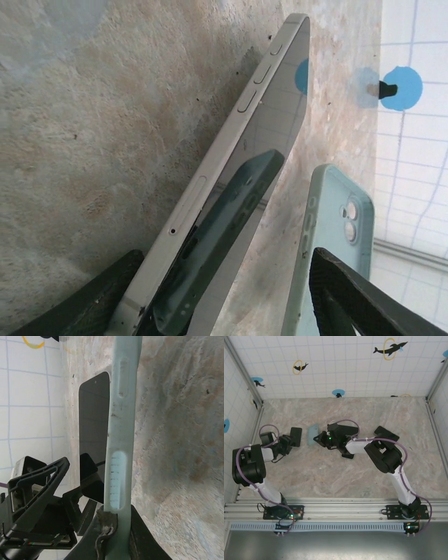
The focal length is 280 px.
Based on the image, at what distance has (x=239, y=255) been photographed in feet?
0.510

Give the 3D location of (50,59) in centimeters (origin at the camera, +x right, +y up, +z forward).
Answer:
(-4.0, 2.6, 6.3)

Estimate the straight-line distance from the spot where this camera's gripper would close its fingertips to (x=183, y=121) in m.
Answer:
0.054

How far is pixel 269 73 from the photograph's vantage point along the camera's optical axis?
99 mm

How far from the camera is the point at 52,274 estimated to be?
0.073m

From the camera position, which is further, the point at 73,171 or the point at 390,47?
the point at 390,47

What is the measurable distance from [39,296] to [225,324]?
0.117m

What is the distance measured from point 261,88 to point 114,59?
4.8 cm

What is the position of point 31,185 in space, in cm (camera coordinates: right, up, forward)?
(-4.6, -0.4, 6.5)

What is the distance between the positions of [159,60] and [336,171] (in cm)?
15.2

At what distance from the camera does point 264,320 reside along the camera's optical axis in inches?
8.33

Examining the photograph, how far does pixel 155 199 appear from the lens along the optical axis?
9.8 cm

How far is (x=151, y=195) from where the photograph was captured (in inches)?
3.78

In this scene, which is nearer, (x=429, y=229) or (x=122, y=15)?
(x=122, y=15)

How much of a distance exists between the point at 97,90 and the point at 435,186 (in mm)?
702

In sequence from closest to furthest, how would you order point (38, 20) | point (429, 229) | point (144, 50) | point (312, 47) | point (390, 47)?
point (38, 20) < point (144, 50) < point (312, 47) < point (390, 47) < point (429, 229)

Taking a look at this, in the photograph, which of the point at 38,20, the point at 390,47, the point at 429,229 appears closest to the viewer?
the point at 38,20

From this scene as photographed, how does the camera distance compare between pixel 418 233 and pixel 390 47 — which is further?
pixel 418 233

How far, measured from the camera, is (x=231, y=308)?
16.2cm

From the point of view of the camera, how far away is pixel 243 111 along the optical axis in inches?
3.58

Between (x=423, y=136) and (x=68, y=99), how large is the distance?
1.905 ft

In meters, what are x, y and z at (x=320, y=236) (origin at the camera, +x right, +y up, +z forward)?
(0.064, -0.044, 0.179)

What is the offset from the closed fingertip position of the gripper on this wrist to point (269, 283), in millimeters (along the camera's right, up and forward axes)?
(33, -53, 109)

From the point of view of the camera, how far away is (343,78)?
262mm

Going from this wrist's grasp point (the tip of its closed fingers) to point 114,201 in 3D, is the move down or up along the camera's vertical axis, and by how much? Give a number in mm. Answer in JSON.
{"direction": "up", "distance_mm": 23}

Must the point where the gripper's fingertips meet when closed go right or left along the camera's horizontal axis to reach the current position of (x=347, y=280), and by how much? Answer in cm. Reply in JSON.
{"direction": "right", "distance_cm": 3.0}

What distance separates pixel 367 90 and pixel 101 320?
393mm
